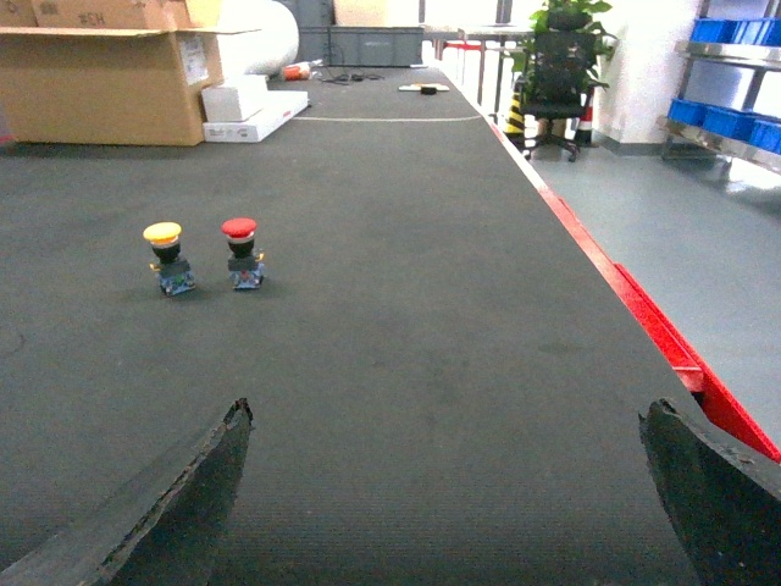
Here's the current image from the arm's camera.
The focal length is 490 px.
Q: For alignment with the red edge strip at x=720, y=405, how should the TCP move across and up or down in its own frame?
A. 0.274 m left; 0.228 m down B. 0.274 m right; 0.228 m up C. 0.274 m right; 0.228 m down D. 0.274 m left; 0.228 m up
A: C
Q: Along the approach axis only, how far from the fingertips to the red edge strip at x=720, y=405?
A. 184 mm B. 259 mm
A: B
